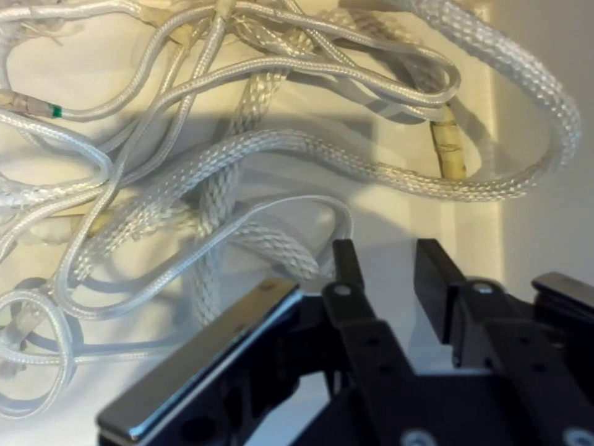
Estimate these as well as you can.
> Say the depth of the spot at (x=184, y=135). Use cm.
about 28 centimetres
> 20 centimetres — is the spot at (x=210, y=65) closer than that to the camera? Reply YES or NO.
NO
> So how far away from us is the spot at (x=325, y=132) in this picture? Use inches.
about 12 inches
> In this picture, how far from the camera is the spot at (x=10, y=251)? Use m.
about 0.27 metres
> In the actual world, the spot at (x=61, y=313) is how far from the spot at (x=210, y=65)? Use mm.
about 174 millimetres
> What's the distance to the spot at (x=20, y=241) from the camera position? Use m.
about 0.27 metres
